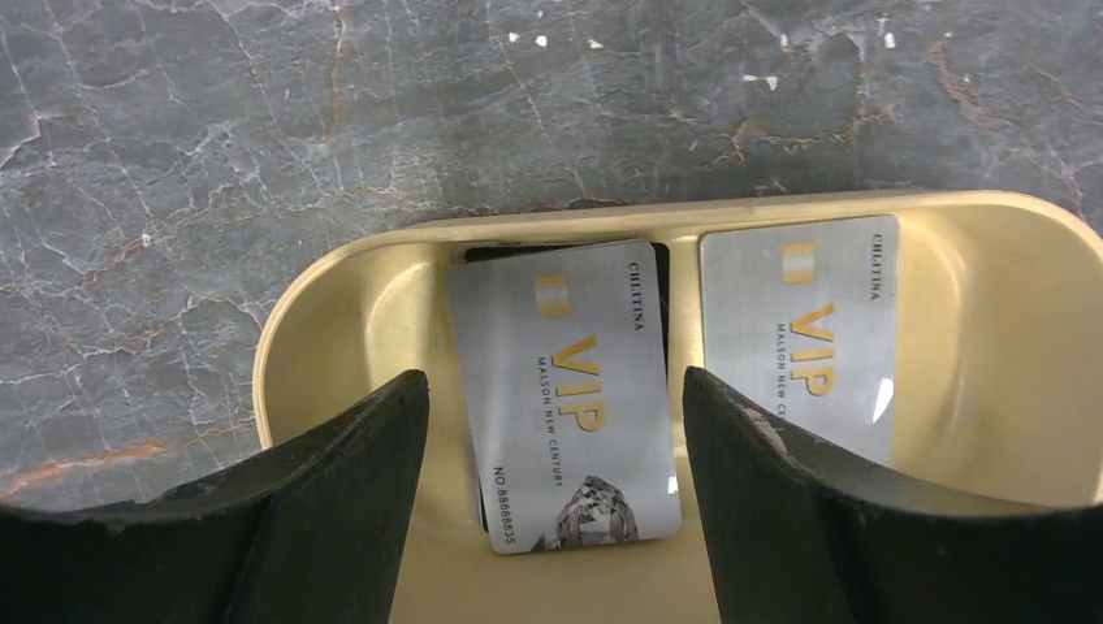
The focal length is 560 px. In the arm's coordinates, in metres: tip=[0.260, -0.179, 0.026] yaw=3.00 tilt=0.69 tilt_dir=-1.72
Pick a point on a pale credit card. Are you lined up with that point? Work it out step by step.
Pale credit card: pixel (557, 325)
Going straight down, the gripper lands at: (553, 378)
Gap right in the picture ≈ 0.001 m
Gap up in the picture ≈ 0.015 m
Picture right, in the arm's axes = (cos(yaw), sin(yaw)) = (cos(3.00), sin(3.00)) = (-0.990, 0.141)
Picture up, in the arm's axes = (-sin(yaw), cos(yaw)) = (-0.141, -0.990)
Move = gap right * picture right + gap up * picture up = 0.001 * (-0.990, 0.141) + 0.015 * (-0.141, -0.990) = (-0.003, -0.015) m
Goal = tip + move = (0.260, -0.179) + (-0.003, -0.015) = (0.257, -0.194) m
Distance to move = sqrt((-0.003)^2 + (-0.015)^2) = 0.015 m
Lined up (within 0.02 m)? 0.015 < 0.02, so yes
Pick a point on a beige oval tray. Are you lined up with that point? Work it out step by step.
Beige oval tray: pixel (998, 434)
Going straight down, the gripper lands at: (553, 378)
Gap right in the picture ≈ 0.117 m
Gap up in the picture ≈ -0.015 m
Picture right, in the arm's axes = (cos(yaw), sin(yaw)) = (cos(3.00), sin(3.00)) = (-0.990, 0.141)
Picture up, in the arm's axes = (-sin(yaw), cos(yaw)) = (-0.141, -0.990)
Move = gap right * picture right + gap up * picture up = 0.117 * (-0.990, 0.141) + (-0.015) * (-0.141, -0.990) = (-0.114, 0.031) m
Goal = tip + move = (0.260, -0.179) + (-0.114, 0.031) = (0.146, -0.148) m
Distance to move = sqrt((-0.114)^2 + 0.031^2) = 0.118 m
Lined up (within 0.02 m)? 0.118 >= 0.02, so no
